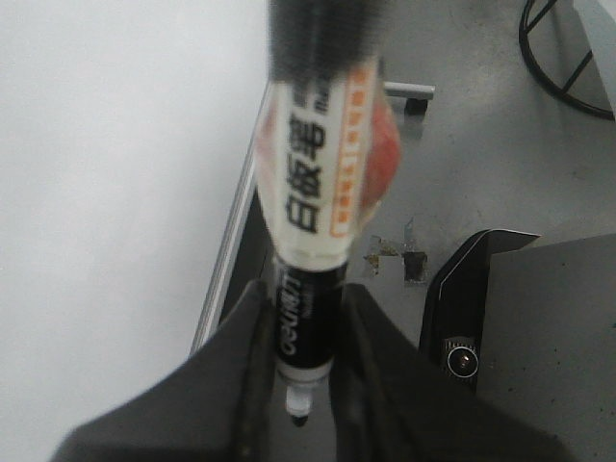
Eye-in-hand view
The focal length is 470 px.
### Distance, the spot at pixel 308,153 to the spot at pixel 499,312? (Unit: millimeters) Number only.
773

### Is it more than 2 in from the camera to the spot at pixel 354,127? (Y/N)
Y

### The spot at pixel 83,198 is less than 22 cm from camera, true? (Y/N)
N

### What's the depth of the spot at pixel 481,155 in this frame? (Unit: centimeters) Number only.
117.3

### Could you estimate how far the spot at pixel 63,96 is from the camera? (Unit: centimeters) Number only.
30.2

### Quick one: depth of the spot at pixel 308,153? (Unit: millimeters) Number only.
78

